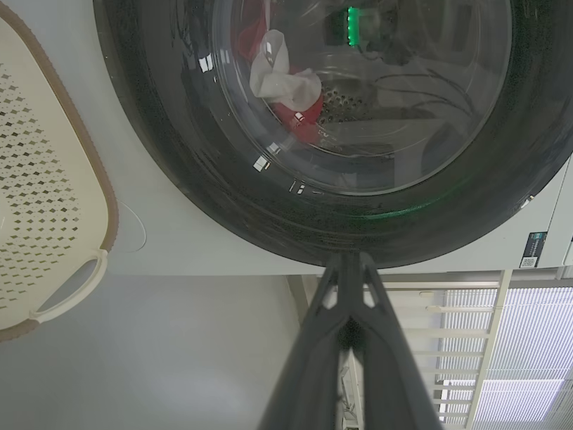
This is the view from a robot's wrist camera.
camera to the white railing located at column 462, row 354 distance pls
[cm] Digits only. -> 176.0
Nearer to camera: the point at column 160, row 401, or the point at column 75, row 428? -> point at column 75, row 428
Along the viewing direction, how far away is the point at column 494, row 54? [cm] Digits only. -> 29.6
If I'm looking through this camera, how far away is the point at column 116, row 314? [cm] Digits only. -> 65.1
Which is farther out, the point at column 478, row 58 or the point at column 146, row 395? -> point at column 146, row 395
Let me know the depth of the point at column 141, row 54. [cm] Digits only. -> 34.0
